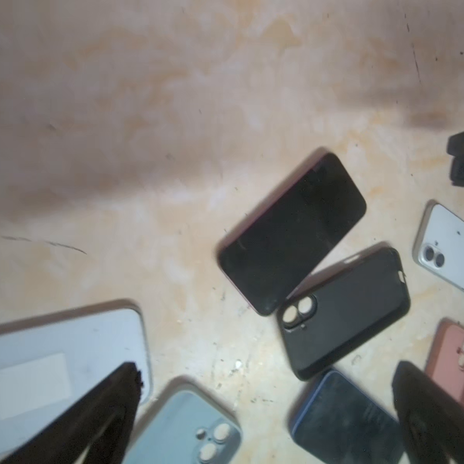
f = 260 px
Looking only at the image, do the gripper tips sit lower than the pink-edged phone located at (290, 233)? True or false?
true
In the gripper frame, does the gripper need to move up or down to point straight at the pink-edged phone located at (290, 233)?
down
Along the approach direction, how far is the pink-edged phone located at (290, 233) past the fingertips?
14.9 centimetres
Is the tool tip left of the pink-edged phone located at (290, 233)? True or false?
true
